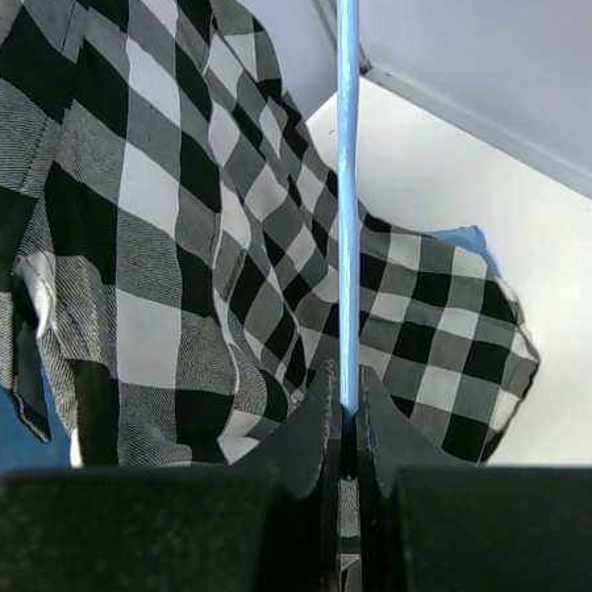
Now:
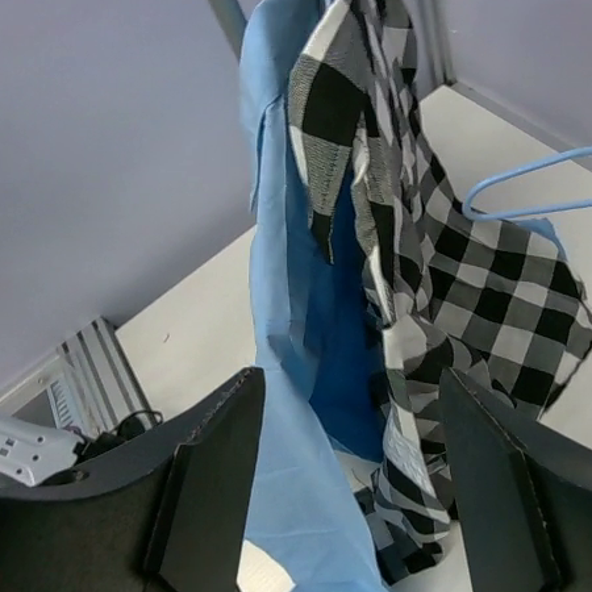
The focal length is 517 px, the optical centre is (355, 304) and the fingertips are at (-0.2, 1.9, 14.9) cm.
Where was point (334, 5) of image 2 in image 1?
out of view
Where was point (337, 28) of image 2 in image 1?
out of view
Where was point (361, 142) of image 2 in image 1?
[37, 274]
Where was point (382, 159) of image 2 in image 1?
[85, 289]
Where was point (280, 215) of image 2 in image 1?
out of view
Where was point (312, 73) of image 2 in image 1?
out of view
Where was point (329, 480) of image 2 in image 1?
out of view
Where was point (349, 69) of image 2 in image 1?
out of view
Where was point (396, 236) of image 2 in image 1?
[131, 388]
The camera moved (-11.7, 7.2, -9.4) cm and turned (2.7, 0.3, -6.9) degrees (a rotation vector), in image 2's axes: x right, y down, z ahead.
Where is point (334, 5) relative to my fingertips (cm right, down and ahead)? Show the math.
In image 1: out of view, so can't triangulate
Estimated depth ≈ 27.5 cm
Right of the camera ≈ -1.1 cm
Down from the camera ≈ -16.1 cm
Offset = (right, down, depth) - fingertips = (-1.1, -16.1, 27.5) - (-0.2, 1.9, 14.9) = (-0.9, -18.0, 12.6) cm
Between the fingers? no
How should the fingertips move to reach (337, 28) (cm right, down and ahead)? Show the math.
In image 1: out of view, so can't triangulate
Estimated depth ≈ 27.4 cm
Right of the camera ≈ -1.0 cm
Down from the camera ≈ -14.8 cm
Offset = (right, down, depth) - fingertips = (-1.0, -14.8, 27.4) - (-0.2, 1.9, 14.9) = (-0.8, -16.7, 12.5) cm
Between the fingers? no
